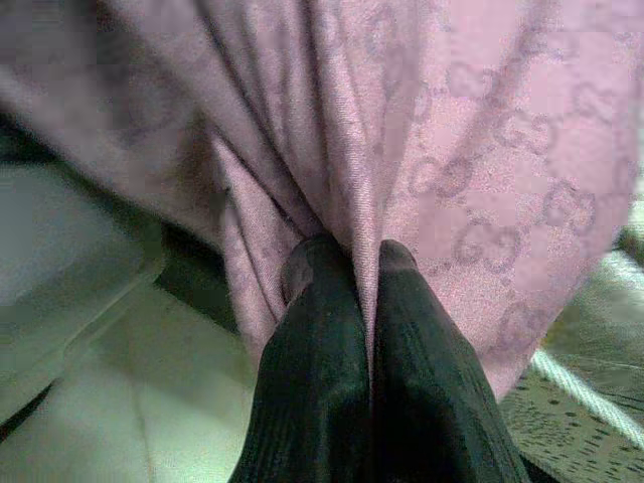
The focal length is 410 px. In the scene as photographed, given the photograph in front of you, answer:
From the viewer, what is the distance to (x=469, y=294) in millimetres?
108

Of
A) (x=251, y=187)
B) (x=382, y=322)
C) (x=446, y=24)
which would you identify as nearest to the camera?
(x=382, y=322)

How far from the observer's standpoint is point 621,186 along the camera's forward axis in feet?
0.410

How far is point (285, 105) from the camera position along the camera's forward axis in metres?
0.081

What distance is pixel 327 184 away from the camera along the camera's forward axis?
0.082 m

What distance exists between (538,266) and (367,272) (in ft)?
0.228

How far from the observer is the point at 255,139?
0.090 metres

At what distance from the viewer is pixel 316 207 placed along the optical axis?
87mm

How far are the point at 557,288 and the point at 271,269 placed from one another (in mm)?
82

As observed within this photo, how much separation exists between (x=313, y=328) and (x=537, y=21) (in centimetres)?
12.7

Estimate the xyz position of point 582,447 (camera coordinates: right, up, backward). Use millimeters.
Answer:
(212, -169, -335)

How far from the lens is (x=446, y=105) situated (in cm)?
11.6

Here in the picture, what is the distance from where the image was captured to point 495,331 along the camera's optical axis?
0.107 meters

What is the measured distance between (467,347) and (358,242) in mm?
24

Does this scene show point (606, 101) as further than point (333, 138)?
Yes

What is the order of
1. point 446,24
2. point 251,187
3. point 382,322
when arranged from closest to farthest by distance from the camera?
point 382,322, point 251,187, point 446,24

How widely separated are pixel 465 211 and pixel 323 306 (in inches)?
2.52

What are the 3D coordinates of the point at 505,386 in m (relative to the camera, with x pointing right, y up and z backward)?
(0.048, -0.039, -0.108)

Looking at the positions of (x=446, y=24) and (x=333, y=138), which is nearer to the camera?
(x=333, y=138)

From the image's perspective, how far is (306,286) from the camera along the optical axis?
7.1 cm

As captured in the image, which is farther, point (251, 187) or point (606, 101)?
point (606, 101)

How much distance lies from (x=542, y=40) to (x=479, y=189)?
0.182 feet

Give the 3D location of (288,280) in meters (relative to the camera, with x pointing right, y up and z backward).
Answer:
(-0.007, -0.009, -0.086)
